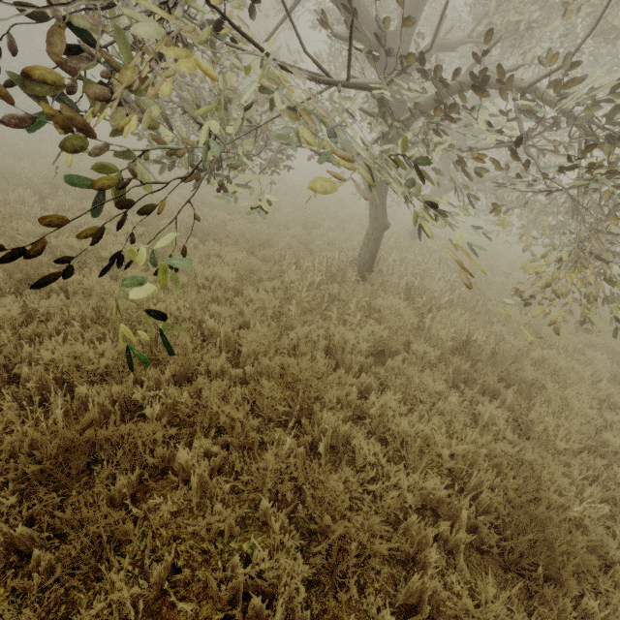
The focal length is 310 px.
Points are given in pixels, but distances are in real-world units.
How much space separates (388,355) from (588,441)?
2.72 meters

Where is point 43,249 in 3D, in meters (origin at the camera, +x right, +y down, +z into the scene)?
(-1.37, -0.31, 1.59)

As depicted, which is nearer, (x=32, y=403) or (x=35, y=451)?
(x=35, y=451)

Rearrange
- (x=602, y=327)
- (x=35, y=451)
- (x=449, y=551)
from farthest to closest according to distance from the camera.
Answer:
(x=602, y=327), (x=449, y=551), (x=35, y=451)

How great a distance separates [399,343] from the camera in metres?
5.14

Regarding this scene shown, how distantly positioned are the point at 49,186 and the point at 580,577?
13.0 metres

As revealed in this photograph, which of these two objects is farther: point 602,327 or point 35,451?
point 602,327

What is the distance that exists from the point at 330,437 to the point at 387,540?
3.31ft

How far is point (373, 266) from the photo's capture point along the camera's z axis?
753cm

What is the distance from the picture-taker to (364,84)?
3383 mm

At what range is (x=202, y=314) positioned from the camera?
185 inches

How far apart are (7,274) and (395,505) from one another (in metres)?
6.51

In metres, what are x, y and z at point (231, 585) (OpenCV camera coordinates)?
(-0.54, 1.88, 2.11)

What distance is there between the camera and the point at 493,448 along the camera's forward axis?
11.1ft

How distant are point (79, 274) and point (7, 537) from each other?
4723mm

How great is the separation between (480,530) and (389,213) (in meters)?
16.1

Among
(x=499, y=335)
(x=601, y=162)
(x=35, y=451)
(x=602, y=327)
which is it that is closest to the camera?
(x=35, y=451)

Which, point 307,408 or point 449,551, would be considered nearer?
point 449,551

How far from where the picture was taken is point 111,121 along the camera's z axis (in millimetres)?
1631

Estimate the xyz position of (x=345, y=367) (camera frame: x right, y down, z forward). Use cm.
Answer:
(52, 85, 455)

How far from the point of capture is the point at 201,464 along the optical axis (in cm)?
263

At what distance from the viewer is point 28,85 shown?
144 cm

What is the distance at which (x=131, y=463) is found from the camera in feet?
9.06
